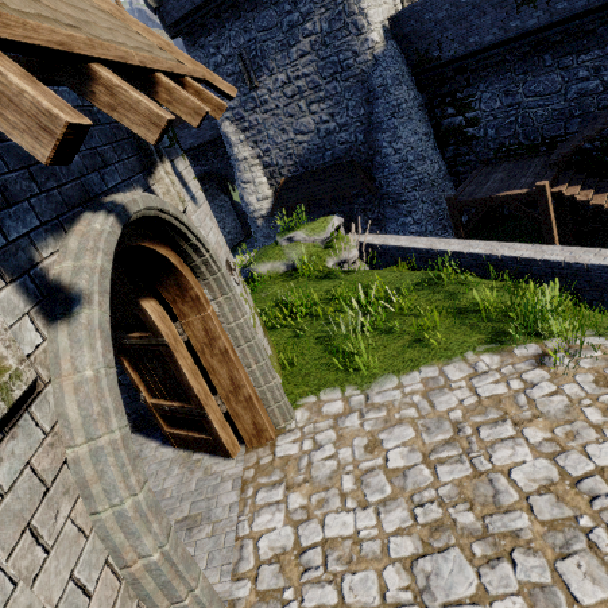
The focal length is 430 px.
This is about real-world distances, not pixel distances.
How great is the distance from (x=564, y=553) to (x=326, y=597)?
2.10 meters

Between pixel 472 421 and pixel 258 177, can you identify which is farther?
pixel 258 177

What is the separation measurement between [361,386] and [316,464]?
1.44m

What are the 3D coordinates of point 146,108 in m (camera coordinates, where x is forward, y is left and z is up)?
(2.38, 0.93, 1.15)

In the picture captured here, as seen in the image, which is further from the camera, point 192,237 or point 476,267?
point 476,267

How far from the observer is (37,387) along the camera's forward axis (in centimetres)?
225

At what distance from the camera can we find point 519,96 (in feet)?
57.0

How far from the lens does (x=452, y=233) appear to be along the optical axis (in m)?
20.2

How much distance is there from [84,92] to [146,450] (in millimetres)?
6102

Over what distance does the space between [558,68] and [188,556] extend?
1992 centimetres

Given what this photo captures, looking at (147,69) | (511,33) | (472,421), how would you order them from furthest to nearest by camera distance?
(511,33) > (472,421) > (147,69)

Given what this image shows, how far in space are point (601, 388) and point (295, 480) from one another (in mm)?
3709

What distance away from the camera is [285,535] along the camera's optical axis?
4996 mm

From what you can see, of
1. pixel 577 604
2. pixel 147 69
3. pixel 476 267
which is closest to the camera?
pixel 147 69

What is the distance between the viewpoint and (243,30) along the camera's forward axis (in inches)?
753

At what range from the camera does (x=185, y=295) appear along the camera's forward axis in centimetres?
520

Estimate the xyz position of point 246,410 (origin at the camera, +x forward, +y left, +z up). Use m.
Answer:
(6.07, 0.82, -1.43)

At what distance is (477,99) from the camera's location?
18273mm

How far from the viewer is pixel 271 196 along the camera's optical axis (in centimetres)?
2367

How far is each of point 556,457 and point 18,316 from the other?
4977 mm

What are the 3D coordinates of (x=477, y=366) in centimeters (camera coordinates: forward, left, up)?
(620, -237, -81)

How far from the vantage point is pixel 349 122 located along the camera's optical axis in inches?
770

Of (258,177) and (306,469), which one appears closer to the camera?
(306,469)
